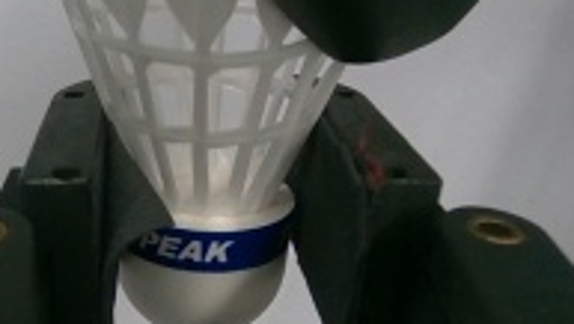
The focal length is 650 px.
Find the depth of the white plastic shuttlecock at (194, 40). 0.072 m.
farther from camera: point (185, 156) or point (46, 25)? Point (46, 25).
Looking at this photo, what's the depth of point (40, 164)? 0.081 m.
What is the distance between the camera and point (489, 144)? 0.248 m.
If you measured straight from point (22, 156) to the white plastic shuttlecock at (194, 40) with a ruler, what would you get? 0.151 m.
